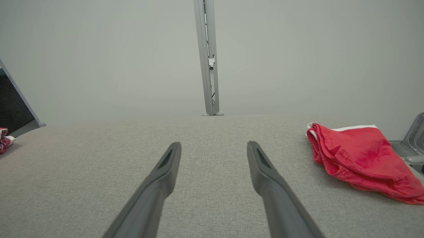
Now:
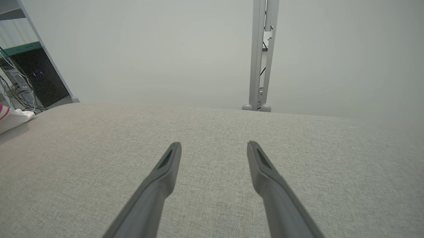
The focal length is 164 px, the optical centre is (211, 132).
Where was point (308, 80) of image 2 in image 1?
[246, 90]
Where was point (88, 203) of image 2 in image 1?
[92, 180]
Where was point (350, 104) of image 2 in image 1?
[279, 104]
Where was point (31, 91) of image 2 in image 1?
out of view
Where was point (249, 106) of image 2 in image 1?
[207, 114]
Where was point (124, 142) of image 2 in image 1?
[108, 144]
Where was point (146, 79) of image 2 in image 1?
[115, 99]
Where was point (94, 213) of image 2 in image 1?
[98, 183]
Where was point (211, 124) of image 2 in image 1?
[173, 126]
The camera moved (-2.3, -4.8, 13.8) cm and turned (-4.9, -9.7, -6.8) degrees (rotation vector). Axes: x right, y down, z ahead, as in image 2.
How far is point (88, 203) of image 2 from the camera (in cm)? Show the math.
Match in image 1: (92, 180)
Lens distortion: small
Without the rotation = (92, 180) rotated by (4.9, 9.7, 6.8) degrees = (128, 150)
Parallax in y = 150 − 203 = -53 px
Pixels from centre = 150 − 132 = 18 px
Depth = (focal length × move down − pixels from centre × move ahead) / parallax = (164 × (-4.8) − 18 × 13.8) / (-53) = (-787.2 − 248.4) / (-53) = -1035.6 / (-53) = 19.5 cm
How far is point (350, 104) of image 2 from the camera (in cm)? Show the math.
Match in image 1: (279, 104)
Lens distortion: too large to triangulate
Estimated depth ≈ 54.4 cm
